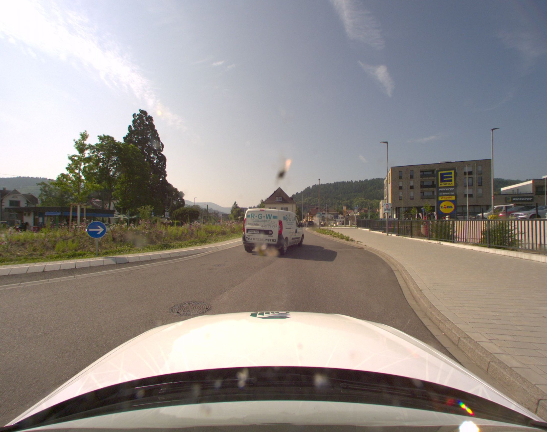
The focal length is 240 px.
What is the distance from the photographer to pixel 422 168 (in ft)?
238

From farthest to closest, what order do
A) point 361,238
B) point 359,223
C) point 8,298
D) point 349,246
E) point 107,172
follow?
point 107,172 → point 359,223 → point 361,238 → point 349,246 → point 8,298

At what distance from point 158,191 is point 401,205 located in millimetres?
67894

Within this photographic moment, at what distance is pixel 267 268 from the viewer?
23.6 ft

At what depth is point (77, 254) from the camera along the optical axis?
913cm

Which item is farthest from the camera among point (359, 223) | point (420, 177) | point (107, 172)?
point (420, 177)

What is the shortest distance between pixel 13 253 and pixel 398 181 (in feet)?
264

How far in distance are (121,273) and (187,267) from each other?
5.79 feet

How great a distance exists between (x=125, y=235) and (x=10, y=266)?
16.5ft

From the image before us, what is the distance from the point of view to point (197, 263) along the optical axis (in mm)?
7986

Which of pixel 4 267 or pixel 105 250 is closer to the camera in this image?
pixel 4 267

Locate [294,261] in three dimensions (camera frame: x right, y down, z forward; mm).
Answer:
(711, 1555, 8311)

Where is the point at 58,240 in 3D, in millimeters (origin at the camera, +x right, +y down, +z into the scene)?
(-9412, 1056, 10189)

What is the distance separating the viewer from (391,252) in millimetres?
10012

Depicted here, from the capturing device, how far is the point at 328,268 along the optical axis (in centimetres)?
723

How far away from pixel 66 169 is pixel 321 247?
15332 mm

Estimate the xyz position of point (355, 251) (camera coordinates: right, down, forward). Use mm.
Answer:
(3815, 1634, 11287)

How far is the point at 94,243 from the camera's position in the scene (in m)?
10.2

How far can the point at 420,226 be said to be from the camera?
1593cm

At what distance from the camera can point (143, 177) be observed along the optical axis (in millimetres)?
46215

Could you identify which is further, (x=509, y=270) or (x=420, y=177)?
(x=420, y=177)

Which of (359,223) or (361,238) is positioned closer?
(361,238)

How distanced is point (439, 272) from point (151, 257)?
345 inches
